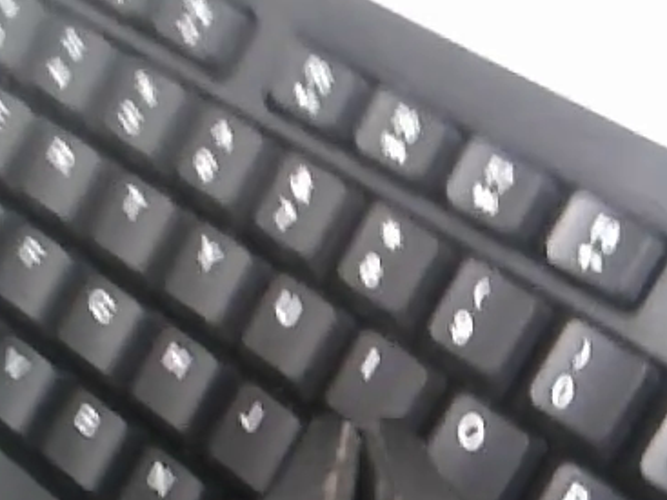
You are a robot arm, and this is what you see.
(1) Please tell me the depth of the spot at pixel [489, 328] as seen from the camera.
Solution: around 14.5 cm
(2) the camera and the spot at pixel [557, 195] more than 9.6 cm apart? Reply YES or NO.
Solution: YES
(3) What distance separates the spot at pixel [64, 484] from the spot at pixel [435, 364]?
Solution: around 7.4 cm
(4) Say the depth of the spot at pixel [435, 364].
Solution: around 14.9 cm
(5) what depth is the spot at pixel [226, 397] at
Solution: around 15.9 cm
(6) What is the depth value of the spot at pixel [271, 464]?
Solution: around 15.4 cm
